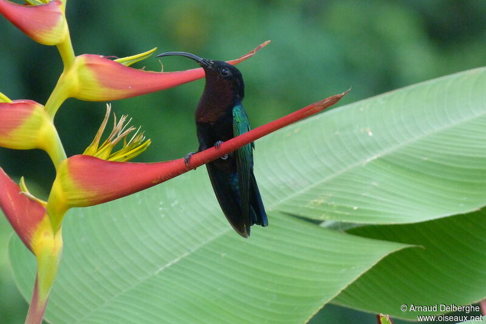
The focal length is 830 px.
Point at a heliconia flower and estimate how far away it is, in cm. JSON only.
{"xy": [141, 176], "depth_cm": 37.5}
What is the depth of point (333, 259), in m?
0.586
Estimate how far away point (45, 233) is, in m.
0.397
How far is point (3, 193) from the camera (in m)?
0.403
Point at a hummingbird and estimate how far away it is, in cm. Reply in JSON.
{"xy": [219, 130], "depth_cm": 46.8}
